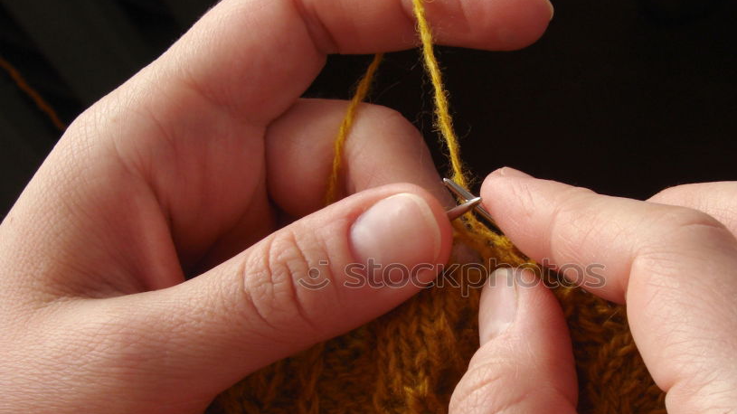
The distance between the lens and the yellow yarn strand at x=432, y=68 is 20.8 cm.
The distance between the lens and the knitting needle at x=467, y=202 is 20.7 cm.
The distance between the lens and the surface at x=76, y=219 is 21.0 cm.
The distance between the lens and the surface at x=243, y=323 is 19.7 cm.
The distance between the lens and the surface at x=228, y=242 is 24.2 cm.
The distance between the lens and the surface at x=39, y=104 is 29.6 cm.
